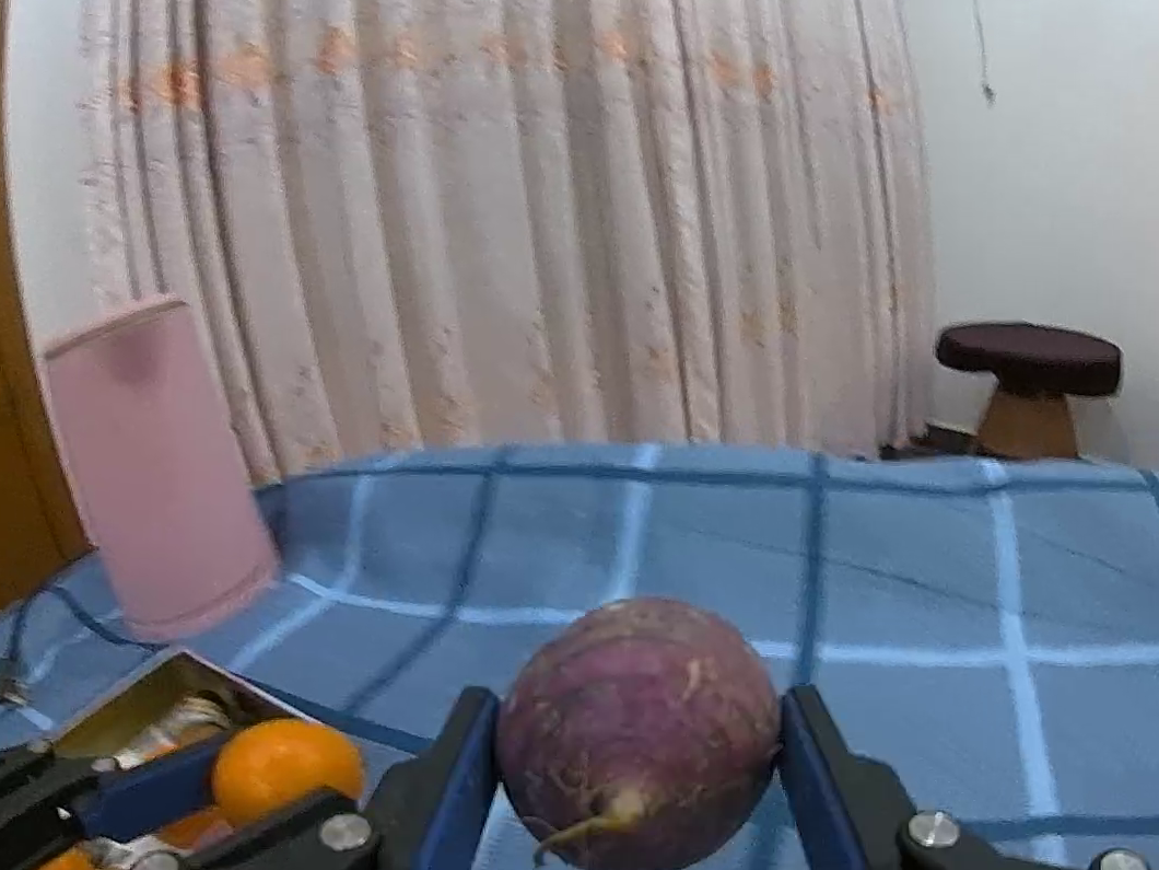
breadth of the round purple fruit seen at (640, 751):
4.7 cm.
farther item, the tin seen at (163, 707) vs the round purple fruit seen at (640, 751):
The tin.
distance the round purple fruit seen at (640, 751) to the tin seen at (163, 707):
31.9 cm.
